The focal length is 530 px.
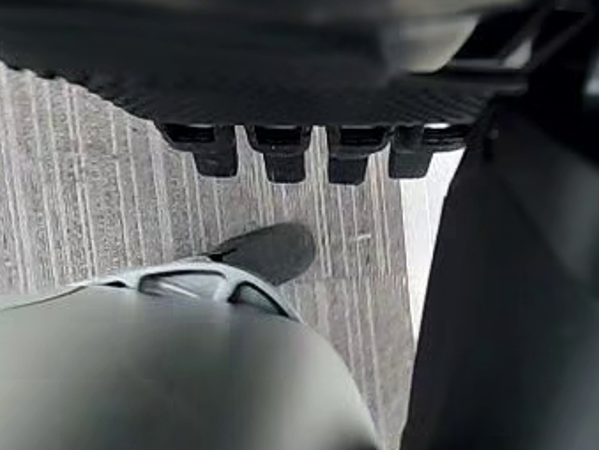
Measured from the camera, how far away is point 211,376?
82 millimetres

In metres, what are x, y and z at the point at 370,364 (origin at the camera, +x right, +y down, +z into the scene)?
(0.084, 0.164, 0.601)

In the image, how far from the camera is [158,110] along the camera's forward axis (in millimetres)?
92

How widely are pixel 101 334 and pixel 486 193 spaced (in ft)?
0.214

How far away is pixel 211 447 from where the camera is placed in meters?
0.070

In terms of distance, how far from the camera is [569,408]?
0.045 meters

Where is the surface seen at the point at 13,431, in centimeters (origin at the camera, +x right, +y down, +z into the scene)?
(-3.8, 2.7, 6.8)

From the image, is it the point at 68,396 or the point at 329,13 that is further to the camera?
the point at 68,396

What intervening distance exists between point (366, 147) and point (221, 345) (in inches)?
2.07

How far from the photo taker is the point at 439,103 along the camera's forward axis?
0.251 feet

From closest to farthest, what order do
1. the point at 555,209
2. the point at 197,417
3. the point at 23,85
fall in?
the point at 555,209 < the point at 197,417 < the point at 23,85

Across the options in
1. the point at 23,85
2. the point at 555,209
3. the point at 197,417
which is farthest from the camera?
the point at 23,85

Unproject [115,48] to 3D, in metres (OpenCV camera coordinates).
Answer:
(-0.021, -0.020, 0.064)

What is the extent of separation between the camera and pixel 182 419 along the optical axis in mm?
74

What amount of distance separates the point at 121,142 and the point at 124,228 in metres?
0.096

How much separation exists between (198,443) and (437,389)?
0.033 meters

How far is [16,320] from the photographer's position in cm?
9.1

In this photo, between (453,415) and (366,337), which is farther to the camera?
(366,337)

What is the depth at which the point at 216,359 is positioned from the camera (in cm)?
8.7

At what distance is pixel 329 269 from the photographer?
23.66 inches

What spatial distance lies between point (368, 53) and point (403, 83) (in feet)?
0.040

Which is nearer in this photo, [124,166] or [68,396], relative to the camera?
[68,396]
